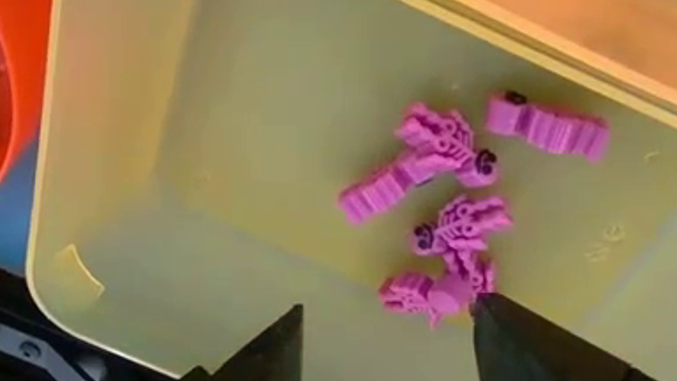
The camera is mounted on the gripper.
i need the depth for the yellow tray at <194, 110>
Approx. 19.8cm
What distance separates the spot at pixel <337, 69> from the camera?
Approx. 18.4cm
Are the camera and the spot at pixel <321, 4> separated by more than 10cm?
Yes
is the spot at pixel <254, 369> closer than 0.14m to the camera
Yes
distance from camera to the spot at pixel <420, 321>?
Approx. 21.9cm
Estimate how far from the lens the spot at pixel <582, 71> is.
Approx. 11.3cm
